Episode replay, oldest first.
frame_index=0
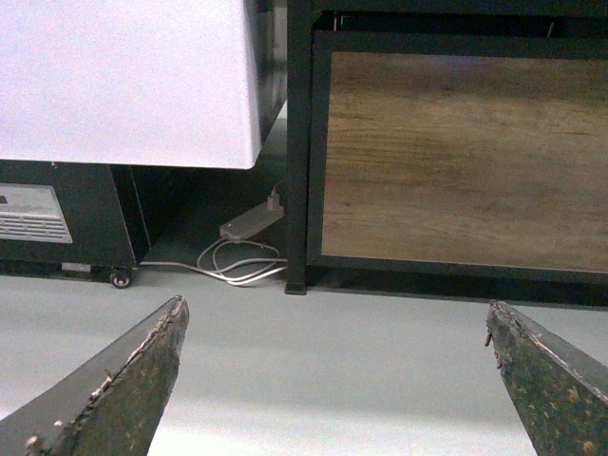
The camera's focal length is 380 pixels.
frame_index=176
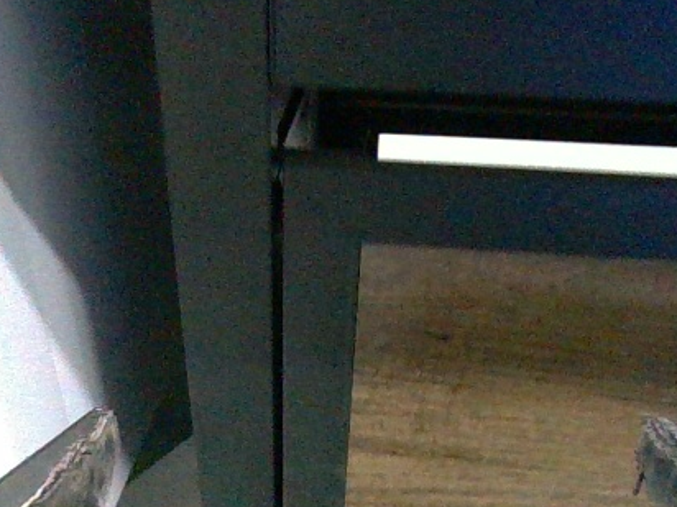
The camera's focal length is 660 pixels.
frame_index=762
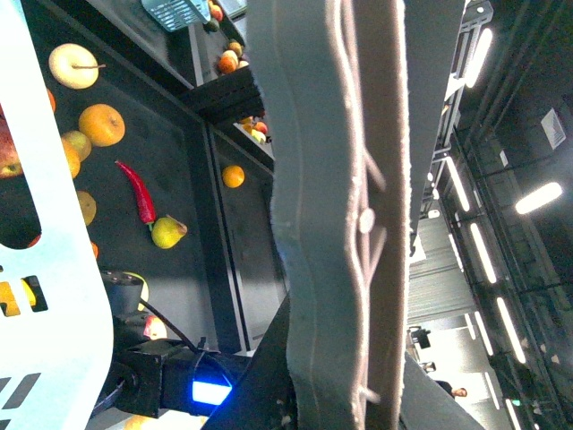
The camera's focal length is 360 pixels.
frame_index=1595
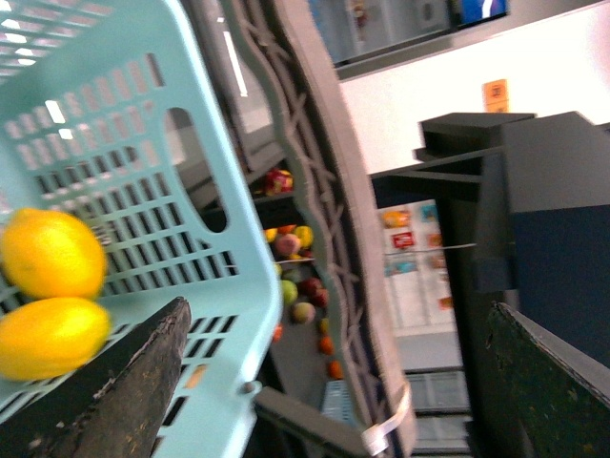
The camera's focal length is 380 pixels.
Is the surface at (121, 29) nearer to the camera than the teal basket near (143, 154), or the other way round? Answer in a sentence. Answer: The closer one is the surface at (121, 29).
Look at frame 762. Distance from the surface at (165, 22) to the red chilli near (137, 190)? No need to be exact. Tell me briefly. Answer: 87 cm or so.
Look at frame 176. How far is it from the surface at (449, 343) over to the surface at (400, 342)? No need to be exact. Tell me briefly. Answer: 2 cm
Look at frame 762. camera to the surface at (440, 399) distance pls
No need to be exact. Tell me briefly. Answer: 6 cm or so.
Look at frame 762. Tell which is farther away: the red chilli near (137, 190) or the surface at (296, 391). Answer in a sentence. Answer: The more distant is the red chilli near (137, 190).
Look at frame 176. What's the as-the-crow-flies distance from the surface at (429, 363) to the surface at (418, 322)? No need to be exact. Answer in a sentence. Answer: They're about 2 cm apart.
